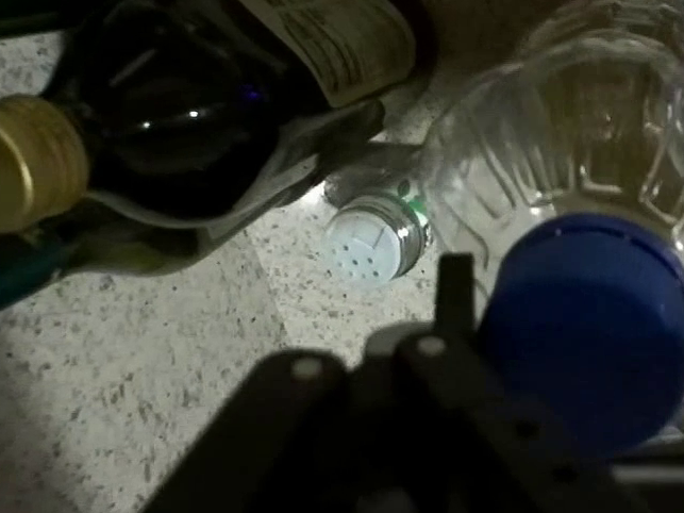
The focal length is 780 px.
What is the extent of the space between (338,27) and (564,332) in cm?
21.3

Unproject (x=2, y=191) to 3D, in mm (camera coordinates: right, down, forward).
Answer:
(-88, -18, 222)

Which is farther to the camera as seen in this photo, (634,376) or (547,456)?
(634,376)

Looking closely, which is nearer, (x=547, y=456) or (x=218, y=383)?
(x=547, y=456)

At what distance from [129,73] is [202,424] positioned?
24.7 cm

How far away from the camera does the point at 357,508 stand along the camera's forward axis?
0.126 m

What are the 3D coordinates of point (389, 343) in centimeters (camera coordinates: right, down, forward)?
(0.8, 1.5, 13.5)

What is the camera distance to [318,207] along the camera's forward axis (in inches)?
19.02

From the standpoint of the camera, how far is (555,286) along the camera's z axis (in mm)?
136

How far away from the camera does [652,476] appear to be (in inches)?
3.76

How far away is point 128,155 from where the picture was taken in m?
0.251

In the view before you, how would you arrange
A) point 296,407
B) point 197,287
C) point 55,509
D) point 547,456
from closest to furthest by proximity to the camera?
point 547,456 < point 296,407 < point 55,509 < point 197,287

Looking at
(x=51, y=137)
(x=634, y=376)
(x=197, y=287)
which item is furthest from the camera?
(x=197, y=287)

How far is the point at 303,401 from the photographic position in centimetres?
11.1

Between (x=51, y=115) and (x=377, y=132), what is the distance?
0.675ft

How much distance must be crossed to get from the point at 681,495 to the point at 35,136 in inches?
7.40

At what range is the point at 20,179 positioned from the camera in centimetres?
21.8

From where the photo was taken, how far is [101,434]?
40.1 cm

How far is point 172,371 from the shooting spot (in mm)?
440

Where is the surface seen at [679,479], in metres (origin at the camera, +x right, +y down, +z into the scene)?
(0.042, 0.028, 0.093)

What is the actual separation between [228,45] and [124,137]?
0.051 m

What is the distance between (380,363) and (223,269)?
36.4cm
